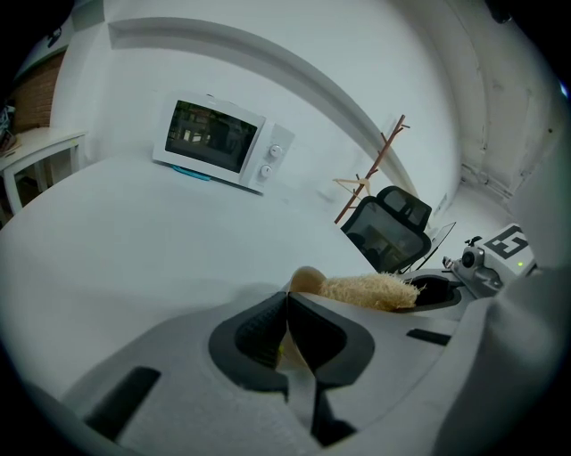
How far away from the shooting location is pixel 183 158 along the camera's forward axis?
0.346 m

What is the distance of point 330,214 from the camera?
1343mm

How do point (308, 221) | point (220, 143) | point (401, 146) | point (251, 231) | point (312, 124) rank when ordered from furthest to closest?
point (401, 146) → point (312, 124) → point (308, 221) → point (220, 143) → point (251, 231)

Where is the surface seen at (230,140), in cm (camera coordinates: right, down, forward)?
(-17.1, -27.4, 36.1)

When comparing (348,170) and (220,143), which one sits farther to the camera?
(348,170)

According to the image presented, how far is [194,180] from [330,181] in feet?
3.415

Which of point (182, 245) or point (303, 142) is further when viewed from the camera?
point (303, 142)

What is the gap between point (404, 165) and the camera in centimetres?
102.7

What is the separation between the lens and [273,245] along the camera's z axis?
0.995ft

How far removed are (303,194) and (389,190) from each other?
0.647m

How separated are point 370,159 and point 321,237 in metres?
1.133

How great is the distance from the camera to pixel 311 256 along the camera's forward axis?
0.340 metres

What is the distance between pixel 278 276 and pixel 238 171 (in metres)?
0.369

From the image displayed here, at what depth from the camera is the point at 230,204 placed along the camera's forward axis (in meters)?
0.356

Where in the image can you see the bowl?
(305, 280)

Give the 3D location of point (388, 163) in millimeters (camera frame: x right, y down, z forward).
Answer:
(1086, -677, 1137)

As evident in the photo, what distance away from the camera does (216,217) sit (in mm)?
284

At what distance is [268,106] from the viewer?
667mm
